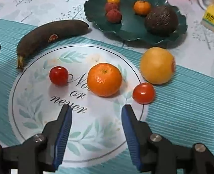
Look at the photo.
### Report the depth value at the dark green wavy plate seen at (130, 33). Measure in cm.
Looking through the camera, the dark green wavy plate seen at (130, 33) is about 28.8 centimeters away.

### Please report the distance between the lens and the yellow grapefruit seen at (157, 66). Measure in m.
The distance between the lens and the yellow grapefruit seen at (157, 66) is 0.197 meters.

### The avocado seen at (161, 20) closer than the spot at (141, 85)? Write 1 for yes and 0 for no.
0

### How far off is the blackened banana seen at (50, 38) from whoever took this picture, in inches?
The blackened banana seen at (50, 38) lies at roughly 10.1 inches from the camera.

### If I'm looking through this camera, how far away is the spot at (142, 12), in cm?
The camera sees the spot at (142, 12) at a depth of 31.0 centimeters.

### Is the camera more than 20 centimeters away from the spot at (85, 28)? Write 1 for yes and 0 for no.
1

